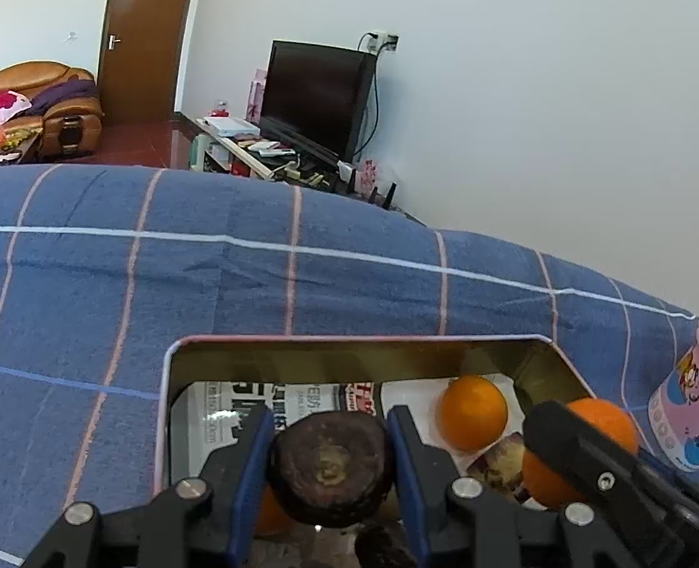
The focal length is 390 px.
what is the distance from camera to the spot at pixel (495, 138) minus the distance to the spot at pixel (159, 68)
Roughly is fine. -211 cm
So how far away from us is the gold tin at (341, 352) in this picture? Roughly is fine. 16 cm
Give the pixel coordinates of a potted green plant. I can't tell, because I don't see any potted green plant.
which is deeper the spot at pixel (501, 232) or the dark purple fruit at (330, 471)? the spot at pixel (501, 232)
